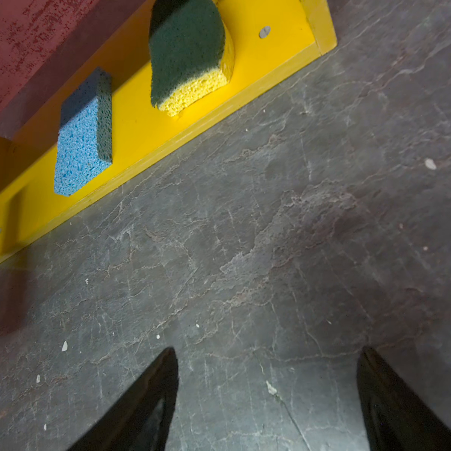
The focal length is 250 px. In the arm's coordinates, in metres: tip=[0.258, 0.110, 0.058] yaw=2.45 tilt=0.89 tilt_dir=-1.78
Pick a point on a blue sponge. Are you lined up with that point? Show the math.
Blue sponge: at (86, 113)
Going straight down, the gripper lands at: (309, 347)
Offset right in the picture ≈ -0.225 m
Offset up in the picture ≈ 0.198 m
Picture right, in the arm's axes = (cos(yaw), sin(yaw)) = (cos(2.45), sin(2.45)) = (-0.770, 0.638)
Picture up, in the arm's axes = (-sin(yaw), cos(yaw)) = (-0.638, -0.770)
Move = offset right × picture right + offset up × picture up = -0.225 × (-0.770, 0.638) + 0.198 × (-0.638, -0.770) = (0.047, -0.296) m
New position = tip + move = (0.258, 0.110) + (0.047, -0.296) = (0.305, -0.186) m
Length of the move = √(0.047² + (-0.296)²) = 0.300 m
Lined up (within 0.02 m)? 0.300 ≥ 0.02, so no
